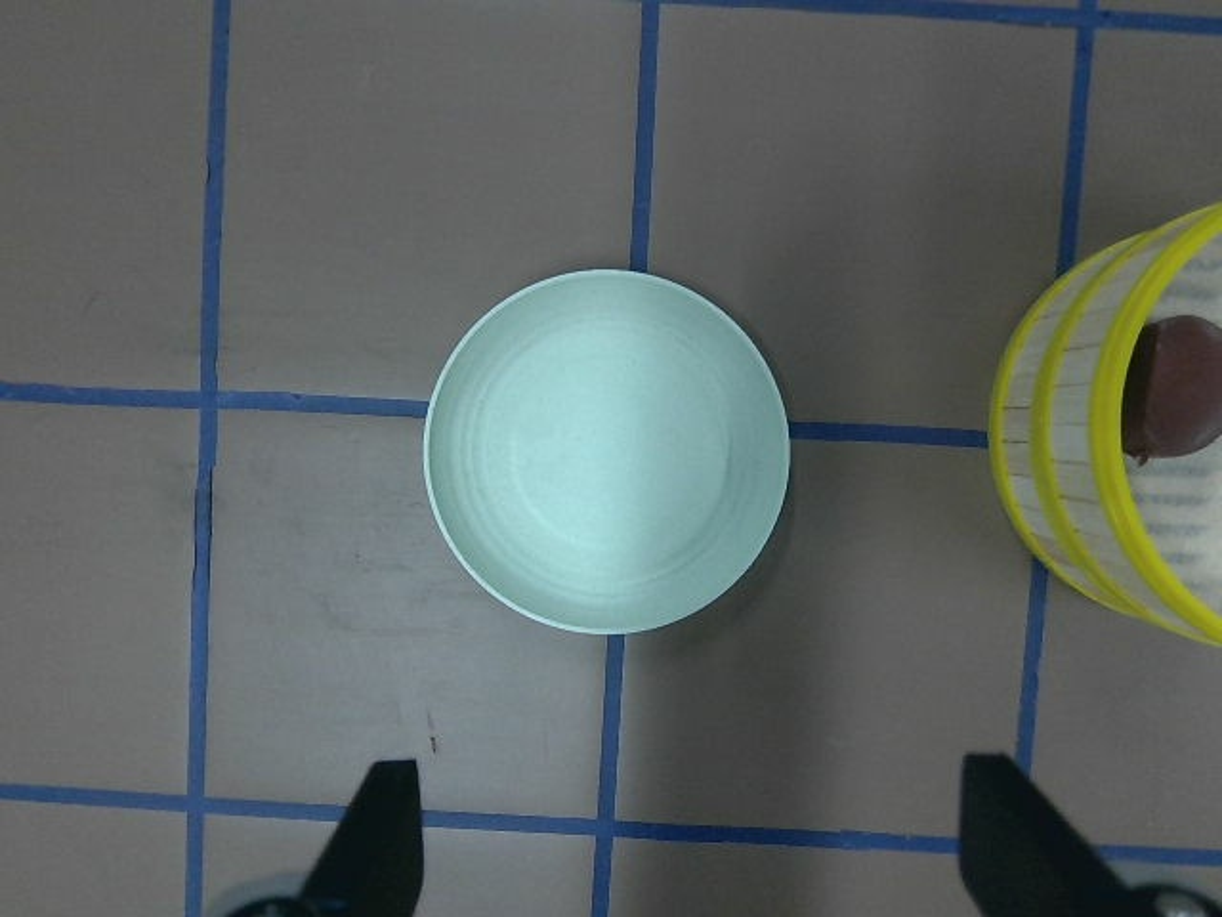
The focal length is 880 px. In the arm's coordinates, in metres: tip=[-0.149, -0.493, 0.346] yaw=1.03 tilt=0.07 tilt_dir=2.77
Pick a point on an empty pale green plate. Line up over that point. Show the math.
Empty pale green plate: at (604, 474)
Where the gripper would land: (645, 538)
Gap right in the image ≈ -0.024 m
Gap up in the image ≈ 0.037 m
Image right, in the arm's axes = (cos(yaw), sin(yaw)) = (cos(1.03), sin(1.03)) = (0.515, 0.857)
Image up, in the arm's axes = (-sin(yaw), cos(yaw)) = (-0.857, 0.515)
Move = gap right × image right + gap up × image up = -0.024 × (0.515, 0.857) + 0.037 × (-0.857, 0.515) = (-0.044, -0.002) m
New position = tip + move = (-0.149, -0.493) + (-0.044, -0.002) = (-0.193, -0.495) m
Length of the move = √((-0.044)² + (-0.002)²) = 0.044 m
Lined up already (within 0.02 m)? 0.044 ≥ 0.02, so no
